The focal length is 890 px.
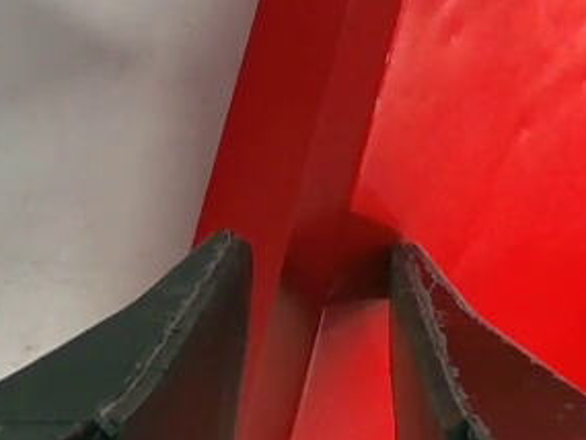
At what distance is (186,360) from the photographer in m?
0.097

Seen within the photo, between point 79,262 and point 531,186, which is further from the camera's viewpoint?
point 79,262

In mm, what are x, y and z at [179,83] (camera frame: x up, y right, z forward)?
(29, -24, 188)

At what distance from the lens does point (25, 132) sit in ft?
0.581

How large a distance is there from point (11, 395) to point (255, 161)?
103mm

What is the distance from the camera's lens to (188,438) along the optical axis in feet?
0.326

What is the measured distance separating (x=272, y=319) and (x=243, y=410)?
19mm

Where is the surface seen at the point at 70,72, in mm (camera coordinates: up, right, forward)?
(29, -43, 174)

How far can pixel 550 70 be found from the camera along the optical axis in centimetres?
14.2

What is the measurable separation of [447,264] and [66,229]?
86mm

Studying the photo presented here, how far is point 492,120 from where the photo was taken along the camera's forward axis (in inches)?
5.58

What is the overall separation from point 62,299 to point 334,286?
8.5 cm

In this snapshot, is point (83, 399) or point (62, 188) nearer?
point (83, 399)

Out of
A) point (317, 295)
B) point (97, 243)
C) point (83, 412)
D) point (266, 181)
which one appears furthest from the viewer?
point (97, 243)

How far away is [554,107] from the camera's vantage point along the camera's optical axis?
0.482ft

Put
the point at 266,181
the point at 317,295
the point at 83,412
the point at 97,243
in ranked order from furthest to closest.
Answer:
the point at 97,243, the point at 266,181, the point at 317,295, the point at 83,412

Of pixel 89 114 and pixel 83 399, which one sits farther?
pixel 89 114

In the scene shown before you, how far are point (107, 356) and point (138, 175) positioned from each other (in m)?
0.106

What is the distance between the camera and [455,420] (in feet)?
0.249

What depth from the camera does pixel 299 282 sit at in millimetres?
145

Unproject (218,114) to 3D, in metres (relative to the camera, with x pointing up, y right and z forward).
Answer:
(0.024, -0.016, 0.197)

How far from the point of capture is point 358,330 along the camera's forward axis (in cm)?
15.0

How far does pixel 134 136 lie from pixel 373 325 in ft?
0.229
